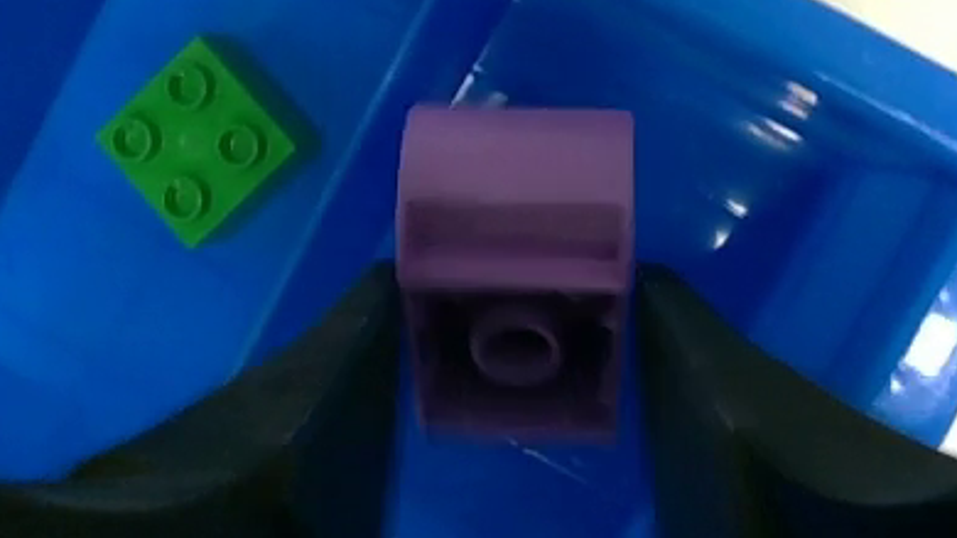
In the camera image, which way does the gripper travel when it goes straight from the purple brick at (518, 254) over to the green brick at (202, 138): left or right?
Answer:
left
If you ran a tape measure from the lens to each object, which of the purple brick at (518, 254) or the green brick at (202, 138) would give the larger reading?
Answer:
the green brick
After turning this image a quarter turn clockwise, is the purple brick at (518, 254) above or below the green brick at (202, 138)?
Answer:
below
